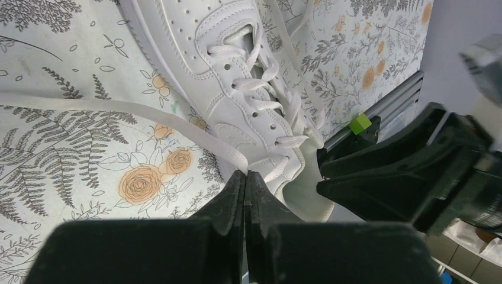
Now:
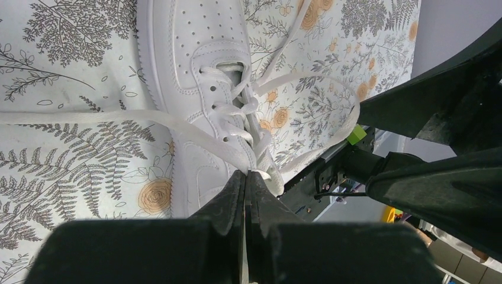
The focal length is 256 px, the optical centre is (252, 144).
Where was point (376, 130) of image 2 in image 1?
[382, 119]
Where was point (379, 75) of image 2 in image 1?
[387, 60]
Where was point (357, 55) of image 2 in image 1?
[365, 37]
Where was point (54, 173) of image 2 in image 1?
[16, 157]
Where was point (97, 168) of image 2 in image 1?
[69, 152]
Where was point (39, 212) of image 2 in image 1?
[0, 201]
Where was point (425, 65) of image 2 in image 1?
[437, 52]
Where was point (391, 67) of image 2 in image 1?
[400, 52]
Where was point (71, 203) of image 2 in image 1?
[39, 191]
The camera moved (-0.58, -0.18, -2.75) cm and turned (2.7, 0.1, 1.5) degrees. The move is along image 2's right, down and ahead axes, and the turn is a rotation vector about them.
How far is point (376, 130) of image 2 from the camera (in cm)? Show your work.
In image 1: (382, 119)
Lens distortion: small
Corrected for the turn = (382, 119) rotated by (-2.7, -0.1, -1.5) degrees = (380, 128)
Shift in x = 380 - 376 = 4 px, too small to triangulate
Estimated depth ≈ 57.7 cm
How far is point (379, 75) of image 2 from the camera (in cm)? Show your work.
In image 1: (387, 60)
Lens distortion: small
Corrected for the turn = (387, 60) rotated by (-2.7, -0.1, -1.5) degrees = (382, 70)
Shift in y = 70 - 75 = -5 px, too small to triangulate
Estimated depth ≈ 51.1 cm
